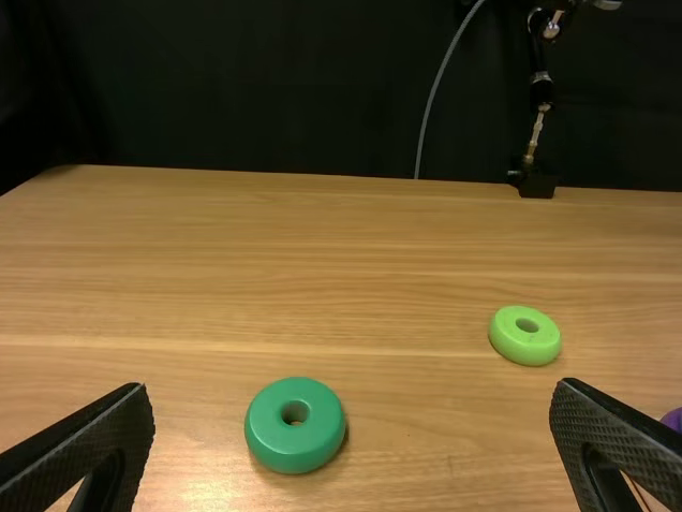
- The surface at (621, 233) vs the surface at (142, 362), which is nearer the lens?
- The surface at (142, 362).
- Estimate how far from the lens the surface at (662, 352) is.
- 0.325 metres.
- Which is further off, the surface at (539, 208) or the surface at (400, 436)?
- The surface at (539, 208).
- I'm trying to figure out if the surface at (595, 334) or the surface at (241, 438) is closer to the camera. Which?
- The surface at (241, 438).
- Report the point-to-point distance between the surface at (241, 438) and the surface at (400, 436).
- 0.094 metres.
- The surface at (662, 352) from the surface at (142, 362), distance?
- 0.393 metres.
